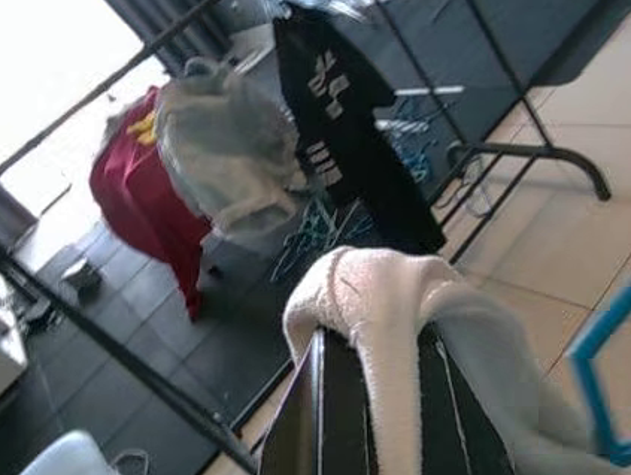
distance from the surface at (434, 420) to the cloth @ (391, 314) in metres? Roughly is fine.
0.02 m
closer to camera: the cloth @ (391, 314) or the surface at (148, 45)?
the cloth @ (391, 314)
How far is the surface at (184, 408) beyond the surface at (345, 471) as seen from the camera in metres? Roughly is fine.
0.95 m
what's the real distance the surface at (294, 38) to the surface at (184, 408)
Measure in metres. Roughly is fine.
0.67 m
Of the two, the surface at (215, 105) and the surface at (476, 315), which one is farther back?
the surface at (215, 105)
Is distance camera to the surface at (434, 420) smaller than 0.1 m? Yes or no?
yes
